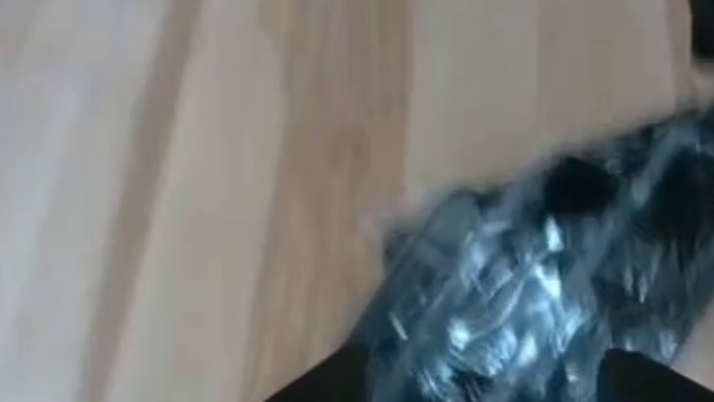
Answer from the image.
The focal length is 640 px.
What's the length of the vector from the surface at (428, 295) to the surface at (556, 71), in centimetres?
Looks like 9cm.

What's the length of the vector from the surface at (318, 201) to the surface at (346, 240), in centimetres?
Looks like 2cm.

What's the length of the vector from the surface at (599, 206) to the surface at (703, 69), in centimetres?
Looks like 6cm.

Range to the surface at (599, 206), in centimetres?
That's 18cm.

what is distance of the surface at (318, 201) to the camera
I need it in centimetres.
It's 22cm away.

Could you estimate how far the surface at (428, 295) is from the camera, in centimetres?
Approximately 18cm.

